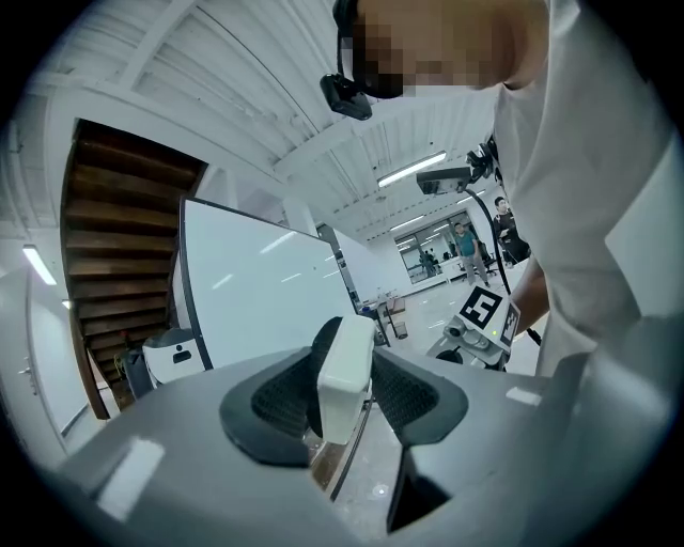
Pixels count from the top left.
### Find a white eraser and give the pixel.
<347, 359>

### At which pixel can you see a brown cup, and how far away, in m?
not found

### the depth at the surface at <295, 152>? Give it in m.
~1.46 meters

